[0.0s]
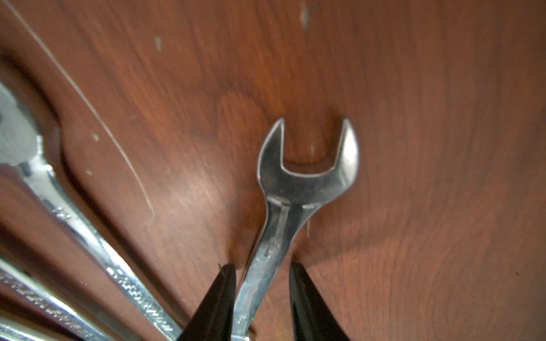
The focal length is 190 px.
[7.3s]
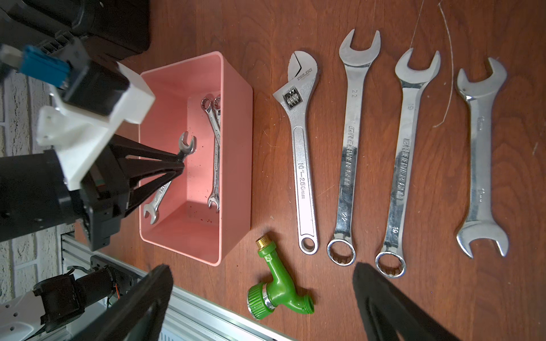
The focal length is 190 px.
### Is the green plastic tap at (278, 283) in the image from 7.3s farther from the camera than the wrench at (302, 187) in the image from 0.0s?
Yes

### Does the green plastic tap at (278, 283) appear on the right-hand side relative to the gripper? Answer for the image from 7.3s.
Yes

